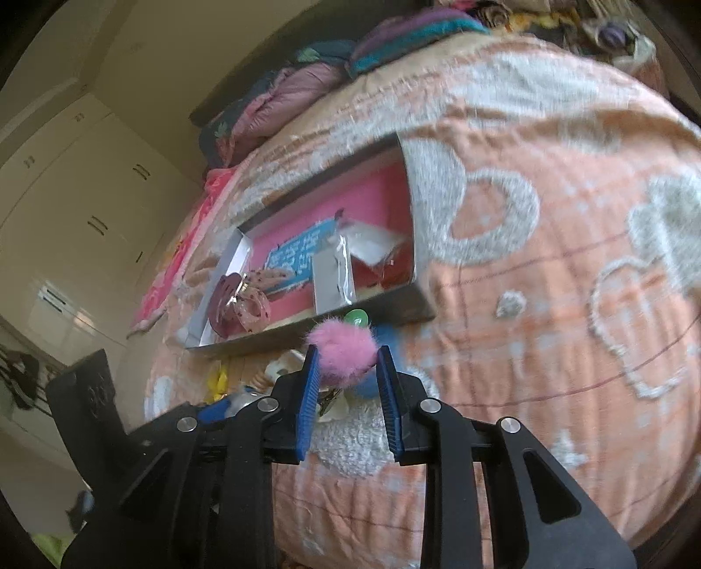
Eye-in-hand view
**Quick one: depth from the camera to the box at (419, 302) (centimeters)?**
16.0 cm

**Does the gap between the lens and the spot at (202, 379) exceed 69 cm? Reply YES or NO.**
NO

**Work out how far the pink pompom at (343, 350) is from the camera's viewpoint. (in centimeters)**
12.2 cm

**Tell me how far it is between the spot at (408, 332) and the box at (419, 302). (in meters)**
0.031 m

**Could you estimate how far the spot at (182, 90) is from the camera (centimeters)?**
163.7 cm

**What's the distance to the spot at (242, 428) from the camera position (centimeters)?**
6.3 cm

